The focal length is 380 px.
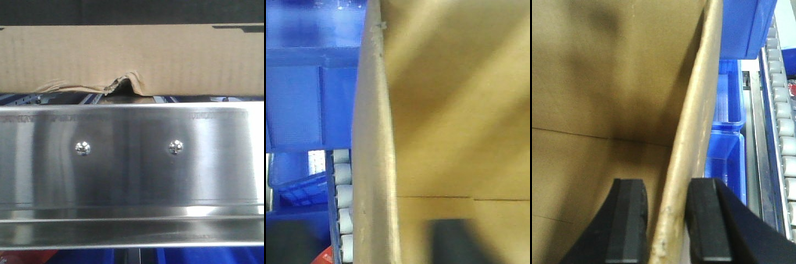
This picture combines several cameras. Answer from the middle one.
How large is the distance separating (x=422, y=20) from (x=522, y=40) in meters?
0.075

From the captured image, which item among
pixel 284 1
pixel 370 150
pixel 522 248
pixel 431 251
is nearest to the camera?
pixel 431 251

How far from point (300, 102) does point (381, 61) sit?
289 mm

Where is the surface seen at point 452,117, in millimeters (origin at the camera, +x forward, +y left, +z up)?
(330, -45, 12)

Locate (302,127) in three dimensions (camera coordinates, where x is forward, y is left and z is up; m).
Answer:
(0.491, 0.124, 0.006)

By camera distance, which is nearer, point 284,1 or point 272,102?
point 272,102

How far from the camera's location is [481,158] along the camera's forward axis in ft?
1.254

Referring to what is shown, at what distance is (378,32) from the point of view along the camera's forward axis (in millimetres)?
216

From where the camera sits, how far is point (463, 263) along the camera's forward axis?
0.310 feet

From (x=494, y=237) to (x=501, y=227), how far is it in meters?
0.015

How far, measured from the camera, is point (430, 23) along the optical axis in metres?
0.254

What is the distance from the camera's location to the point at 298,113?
0.474 meters

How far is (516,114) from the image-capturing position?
0.337m

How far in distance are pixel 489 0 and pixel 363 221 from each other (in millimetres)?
159

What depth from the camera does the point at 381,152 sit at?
0.152 m

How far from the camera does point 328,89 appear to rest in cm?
44.9

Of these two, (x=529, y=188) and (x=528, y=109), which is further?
(x=529, y=188)

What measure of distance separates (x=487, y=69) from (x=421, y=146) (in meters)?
0.099

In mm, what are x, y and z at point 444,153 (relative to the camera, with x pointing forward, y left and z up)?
(371, -44, -20)

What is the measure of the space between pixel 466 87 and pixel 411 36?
70 millimetres

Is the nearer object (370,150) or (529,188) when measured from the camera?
(370,150)

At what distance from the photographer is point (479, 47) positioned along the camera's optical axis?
27.6cm

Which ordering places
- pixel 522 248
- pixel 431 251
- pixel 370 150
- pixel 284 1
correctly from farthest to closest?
pixel 284 1 → pixel 522 248 → pixel 370 150 → pixel 431 251
